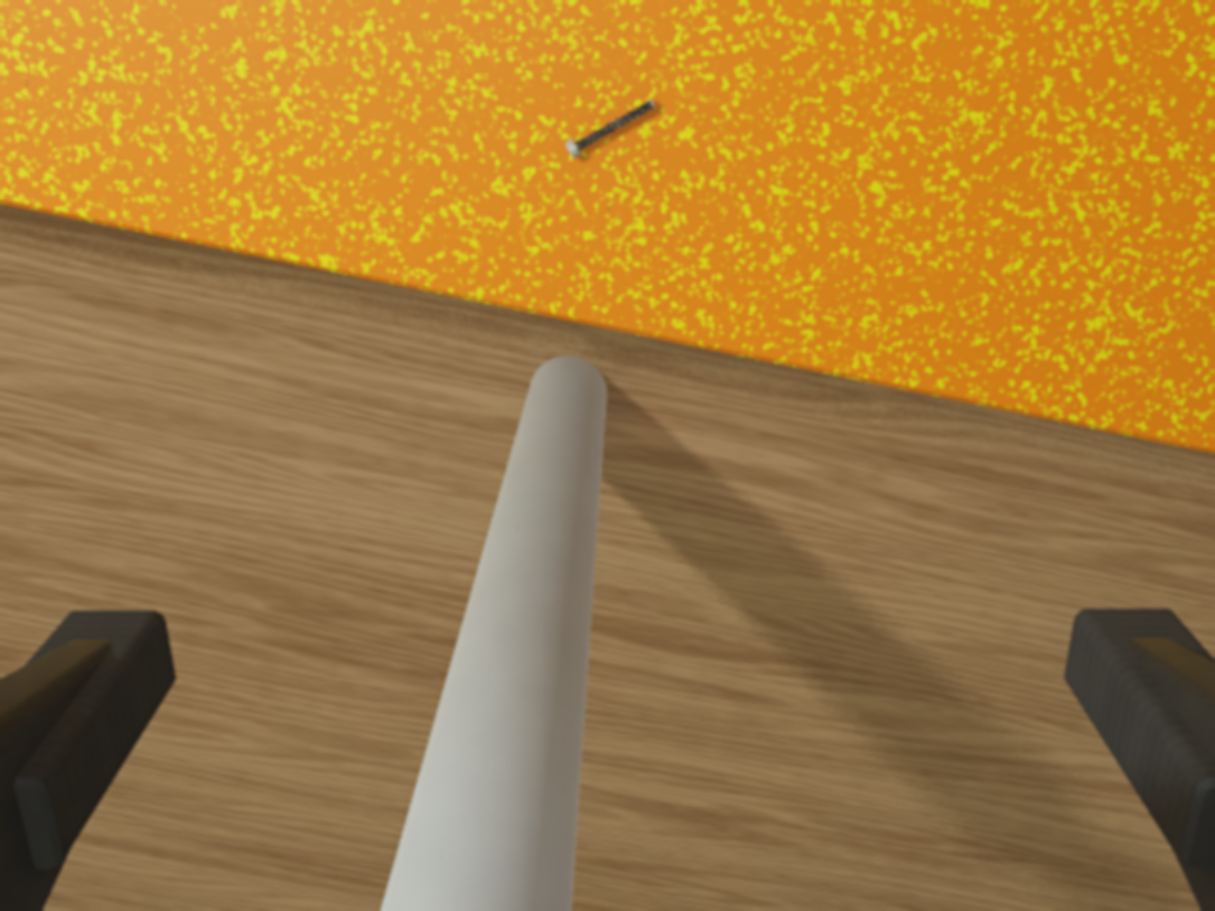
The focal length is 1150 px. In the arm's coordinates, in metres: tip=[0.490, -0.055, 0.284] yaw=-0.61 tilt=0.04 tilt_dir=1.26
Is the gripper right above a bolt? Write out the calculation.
Bolt: pixel (606, 130)
Where the gripper would land: (628, 204)
Gap right in the picture ≈ -0.008 m
Gap up in the picture ≈ 0.025 m
Picture right, in the arm's axes = (cos(yaw), sin(yaw)) = (cos(-0.61), sin(-0.61)) = (0.820, -0.573)
Picture up, in the arm's axes = (-sin(yaw), cos(yaw)) = (0.573, 0.820)
Move = gap right * picture right + gap up * picture up = -0.008 * (0.820, -0.573) + 0.025 * (0.573, 0.820) = (0.008, 0.025) m
Goal = tip + move = (0.490, -0.055) + (0.008, 0.025) = (0.498, -0.030) m
Length of the move = sqrt(0.008^2 + 0.025^2) = 0.026 m
Lined up (within 0.02 m)? 0.026 >= 0.02, so no
